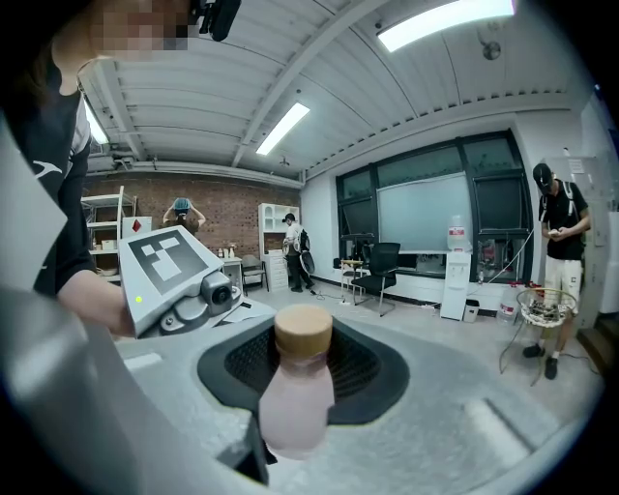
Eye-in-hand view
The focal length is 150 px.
Input: Depth ordering question: the spot at pixel column 296, row 291 in front of the spot at pixel column 397, row 297 relative to the camera?
Output: nope
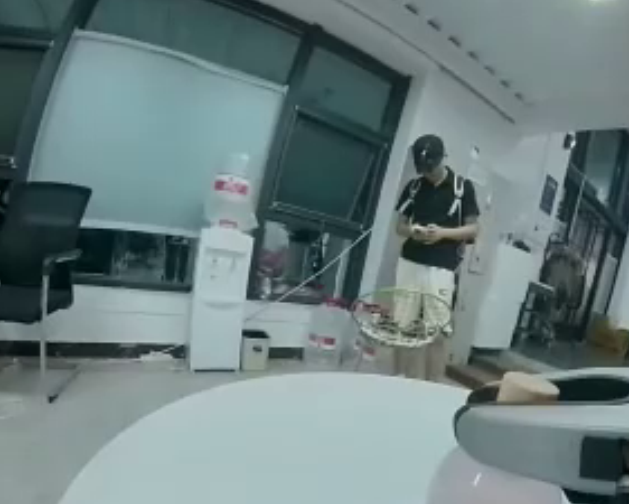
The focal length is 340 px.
Input: Depth ordering question: the person seen at column 437, row 256 in front of the spot at pixel column 278, row 148 relative to the camera?
Output: yep
